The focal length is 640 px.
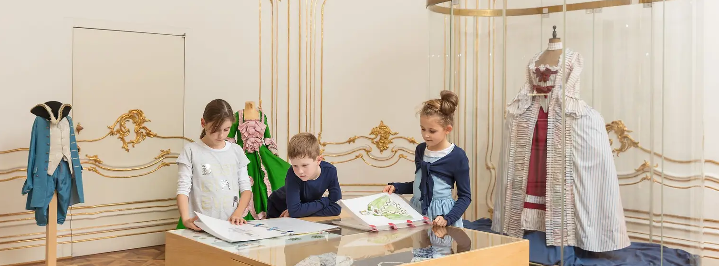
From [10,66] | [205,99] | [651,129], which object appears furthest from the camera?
[205,99]

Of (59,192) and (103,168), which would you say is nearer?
(59,192)

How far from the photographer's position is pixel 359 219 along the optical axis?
2.48 metres

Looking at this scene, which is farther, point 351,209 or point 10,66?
point 10,66

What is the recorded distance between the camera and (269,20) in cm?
543

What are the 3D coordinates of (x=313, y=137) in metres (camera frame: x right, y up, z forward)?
(-0.21, -0.02, 2.91)

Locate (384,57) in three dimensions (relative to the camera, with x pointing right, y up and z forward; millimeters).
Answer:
(226, 677, 5713)

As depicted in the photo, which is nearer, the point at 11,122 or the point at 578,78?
the point at 578,78

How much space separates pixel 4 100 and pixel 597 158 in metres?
3.80

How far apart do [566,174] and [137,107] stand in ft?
10.4

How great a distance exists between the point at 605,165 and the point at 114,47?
3493 mm

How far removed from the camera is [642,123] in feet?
11.3

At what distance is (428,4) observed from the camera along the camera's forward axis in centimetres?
412

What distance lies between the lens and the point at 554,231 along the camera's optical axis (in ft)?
11.7

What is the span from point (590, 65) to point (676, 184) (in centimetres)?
78

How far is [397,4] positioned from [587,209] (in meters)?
2.85

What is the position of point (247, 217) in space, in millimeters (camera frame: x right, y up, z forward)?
(-766, -575, 4339)

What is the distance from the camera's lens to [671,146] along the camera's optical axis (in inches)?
135

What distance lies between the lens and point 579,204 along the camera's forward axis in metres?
3.51

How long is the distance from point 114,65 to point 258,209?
1.55 metres

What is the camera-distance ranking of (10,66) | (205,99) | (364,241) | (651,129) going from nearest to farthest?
(364,241)
(651,129)
(10,66)
(205,99)

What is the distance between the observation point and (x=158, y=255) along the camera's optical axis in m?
4.66

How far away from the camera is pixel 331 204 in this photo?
305 centimetres
